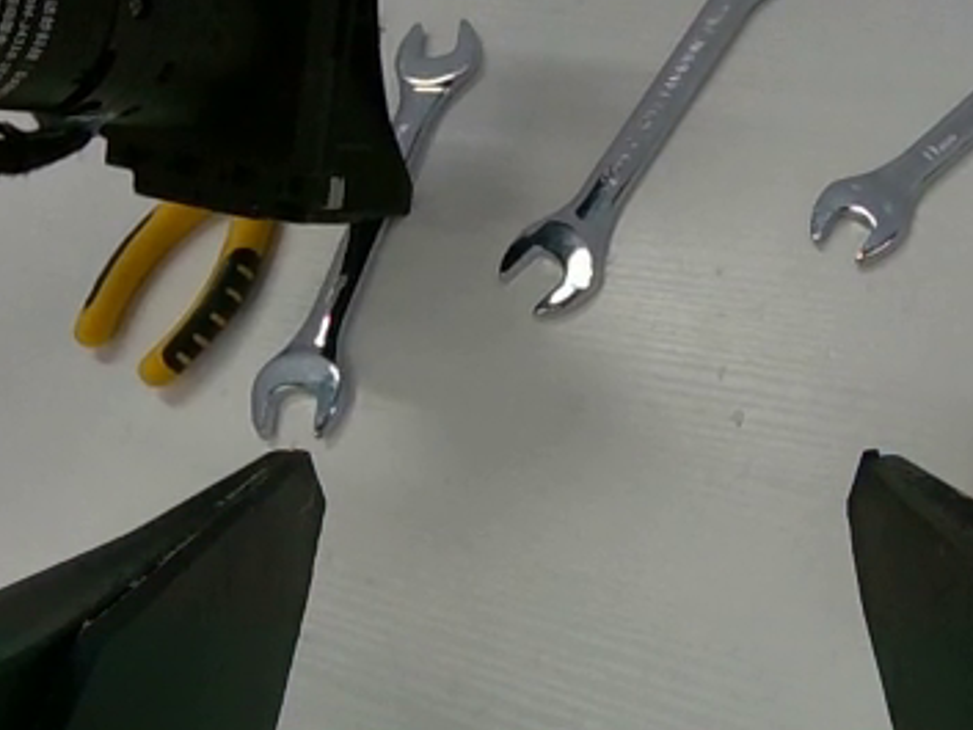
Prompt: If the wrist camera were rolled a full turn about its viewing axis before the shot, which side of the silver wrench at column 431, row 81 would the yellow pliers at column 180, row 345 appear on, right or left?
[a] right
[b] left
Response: b

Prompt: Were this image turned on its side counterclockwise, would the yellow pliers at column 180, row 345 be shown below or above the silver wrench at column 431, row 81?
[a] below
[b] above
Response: a

